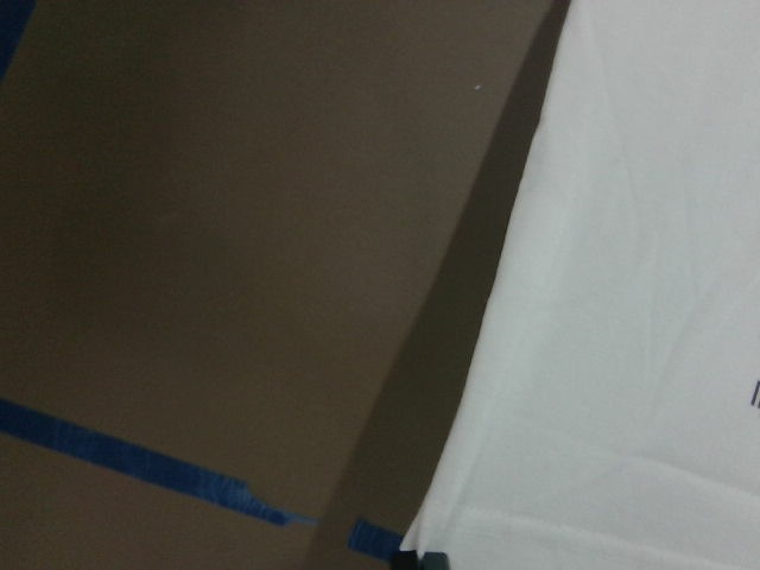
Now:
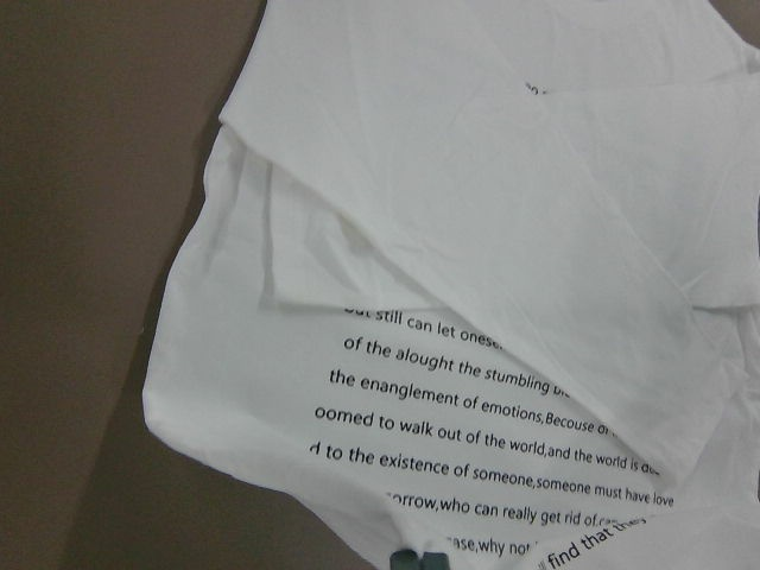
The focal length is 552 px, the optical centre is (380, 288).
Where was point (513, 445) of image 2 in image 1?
out of view
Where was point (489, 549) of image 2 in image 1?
out of view
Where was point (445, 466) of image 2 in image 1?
out of view
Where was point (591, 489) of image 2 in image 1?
out of view
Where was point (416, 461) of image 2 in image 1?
out of view
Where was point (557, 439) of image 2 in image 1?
out of view
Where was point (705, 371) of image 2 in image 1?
out of view
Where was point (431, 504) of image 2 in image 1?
out of view
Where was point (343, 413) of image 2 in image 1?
out of view
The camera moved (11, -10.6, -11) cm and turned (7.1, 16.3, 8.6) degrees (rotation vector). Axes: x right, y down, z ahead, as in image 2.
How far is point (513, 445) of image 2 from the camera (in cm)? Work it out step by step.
Same point in image 1: out of view, so can't triangulate
Depth by eye: about 34.2 cm
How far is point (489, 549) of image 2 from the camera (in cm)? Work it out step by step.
Same point in image 1: out of view, so can't triangulate
Depth by eye: about 31.9 cm
